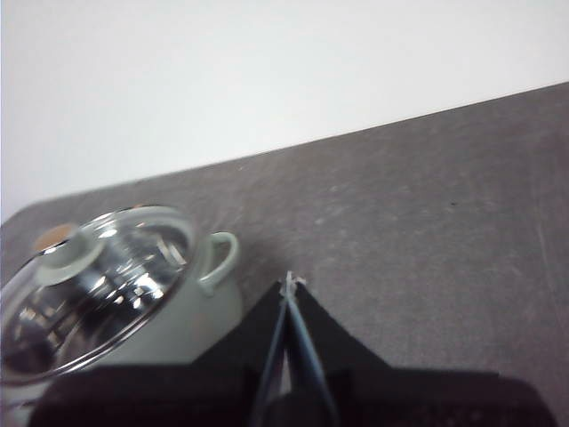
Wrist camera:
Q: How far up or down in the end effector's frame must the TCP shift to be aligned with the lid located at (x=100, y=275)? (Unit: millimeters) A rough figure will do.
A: down: 176 millimeters
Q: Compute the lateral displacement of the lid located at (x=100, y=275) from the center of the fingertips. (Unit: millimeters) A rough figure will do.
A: left: 232 millimeters
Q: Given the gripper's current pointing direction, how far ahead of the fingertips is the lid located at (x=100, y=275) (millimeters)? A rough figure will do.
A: approximately 313 millimeters
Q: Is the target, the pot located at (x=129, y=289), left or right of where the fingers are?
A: left
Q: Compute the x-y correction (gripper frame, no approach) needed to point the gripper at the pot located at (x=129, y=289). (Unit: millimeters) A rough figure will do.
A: left: 200 millimeters, down: 196 millimeters
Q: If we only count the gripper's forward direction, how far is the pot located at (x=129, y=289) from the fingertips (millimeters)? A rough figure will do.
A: approximately 314 millimeters
